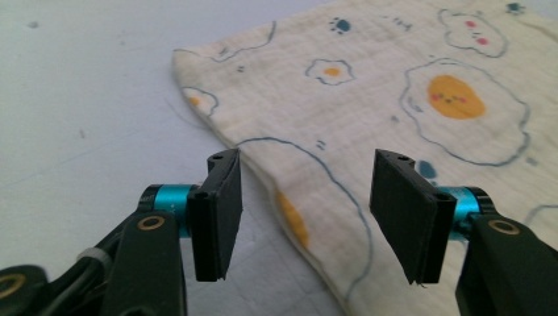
Compute the depth of the cloth at pixel column 369, row 86 in camera coordinates. In inches, please. Number only.
Answer:
6.9
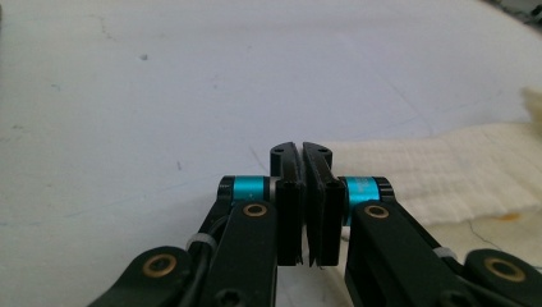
Compute the depth of the white mat at pixel column 432, row 177 in camera coordinates. In inches, please. Number only.
Answer:
6.9
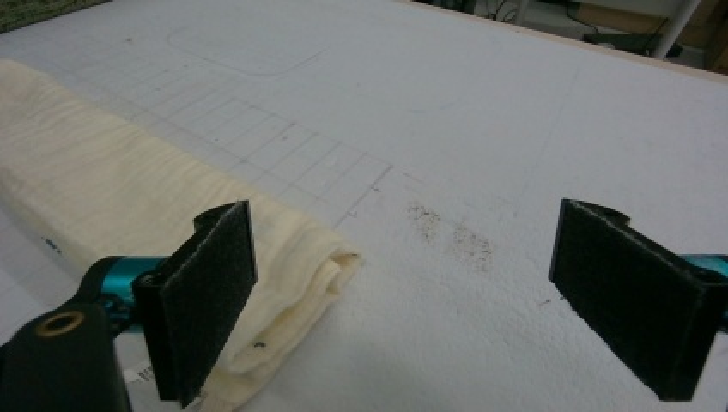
Compute the depth of the small brown stain at pixel column 455, row 232 in camera coordinates. In inches, please. Number only.
Answer:
7.6
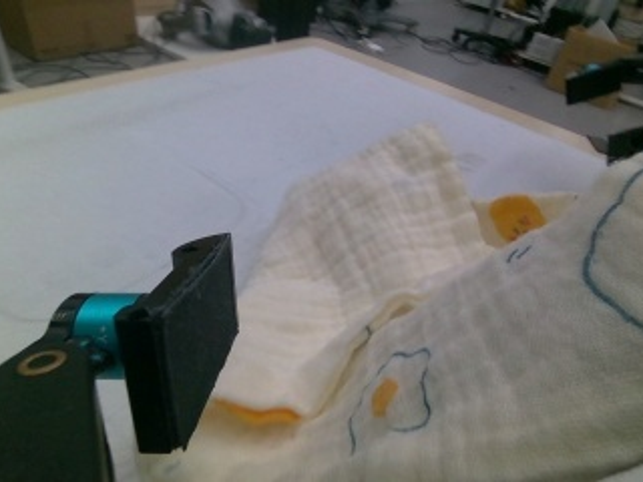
Compute the depth of the cloth at pixel column 388, row 242 in camera coordinates. In inches, please. Number only.
Answer:
8.0
